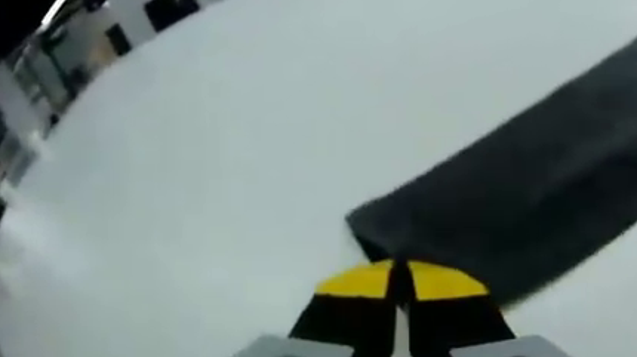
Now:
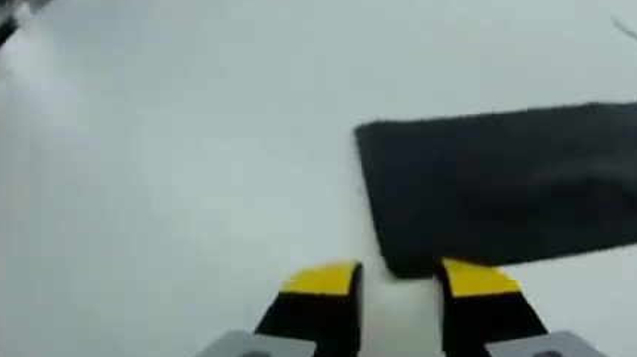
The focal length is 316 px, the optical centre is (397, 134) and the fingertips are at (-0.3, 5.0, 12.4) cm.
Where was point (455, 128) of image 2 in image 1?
[433, 180]
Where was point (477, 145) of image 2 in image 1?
[465, 188]
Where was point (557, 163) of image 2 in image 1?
[552, 167]
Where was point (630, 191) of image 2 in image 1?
[631, 159]
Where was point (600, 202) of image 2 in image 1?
[610, 182]
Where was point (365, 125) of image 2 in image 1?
[354, 211]
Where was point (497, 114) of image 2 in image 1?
[469, 148]
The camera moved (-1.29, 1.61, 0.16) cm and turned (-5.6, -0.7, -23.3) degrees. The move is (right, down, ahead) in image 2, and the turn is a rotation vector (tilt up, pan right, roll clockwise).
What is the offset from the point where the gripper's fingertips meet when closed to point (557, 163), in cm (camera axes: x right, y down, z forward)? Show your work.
Match in image 1: (552, 167)
Lens distortion: too large to triangulate
Estimated depth ≈ 16.9 cm
Right of the camera ≈ 9.5 cm
Down from the camera ≈ 1.8 cm
Offset = (right, down, depth) - fingertips = (9.5, 1.8, 16.9) - (-0.3, 5.0, 12.4) = (9.8, -3.2, 4.5) cm
Between the fingers? no
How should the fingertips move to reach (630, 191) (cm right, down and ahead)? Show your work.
Match in image 1: (631, 159)
Lens distortion: too large to triangulate
Estimated depth ≈ 15.1 cm
Right of the camera ≈ 14.1 cm
Down from the camera ≈ 3.5 cm
Offset = (right, down, depth) - fingertips = (14.1, 3.5, 15.1) - (-0.3, 5.0, 12.4) = (14.4, -1.5, 2.7) cm
Between the fingers? no
